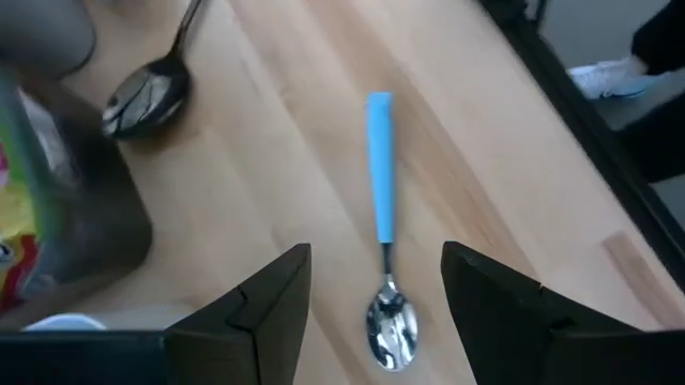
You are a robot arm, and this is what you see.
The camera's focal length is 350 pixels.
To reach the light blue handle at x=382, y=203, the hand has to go right.
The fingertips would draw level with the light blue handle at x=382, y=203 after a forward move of 9.2 cm.
